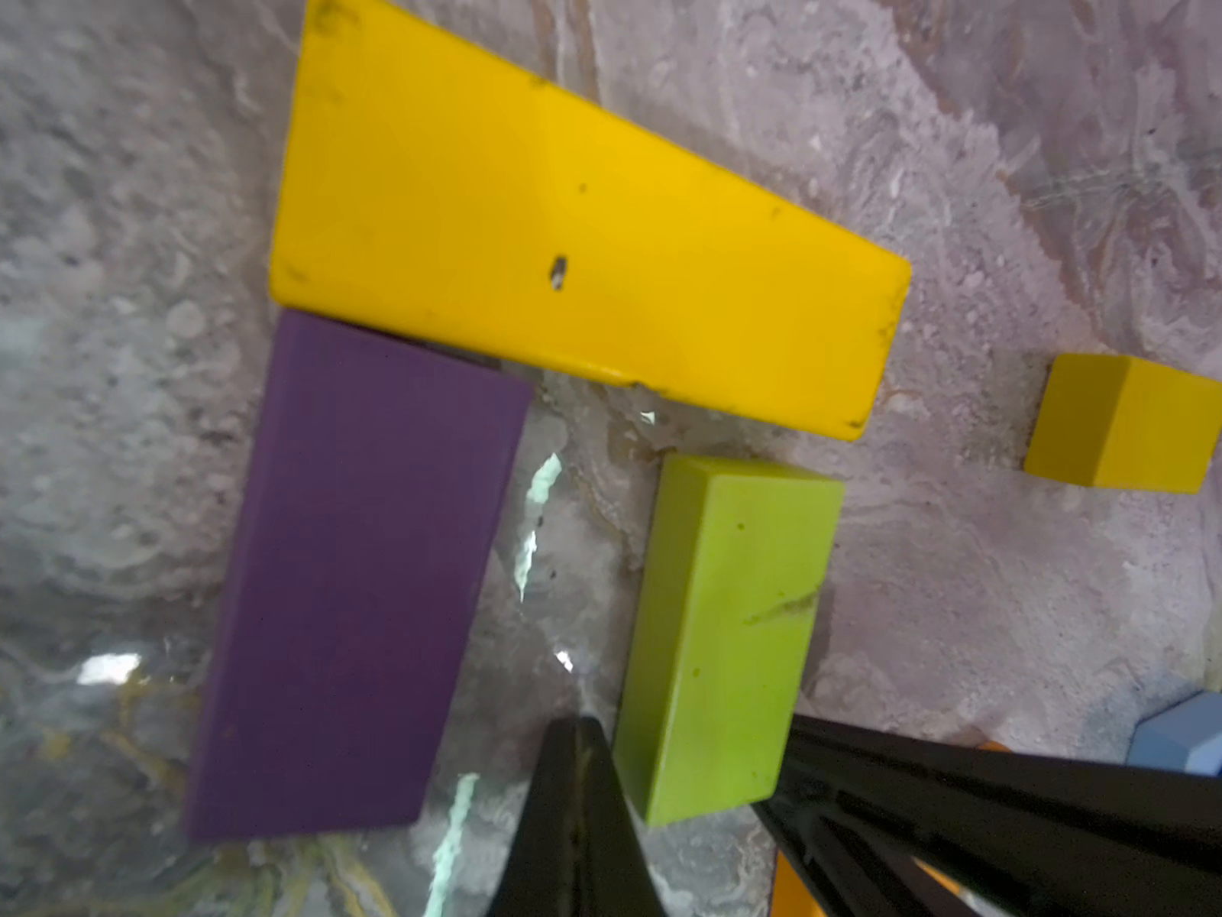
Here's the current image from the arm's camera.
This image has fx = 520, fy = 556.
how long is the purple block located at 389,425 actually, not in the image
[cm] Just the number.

5.9

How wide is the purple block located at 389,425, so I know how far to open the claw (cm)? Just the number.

2.8

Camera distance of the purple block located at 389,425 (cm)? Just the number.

5.9

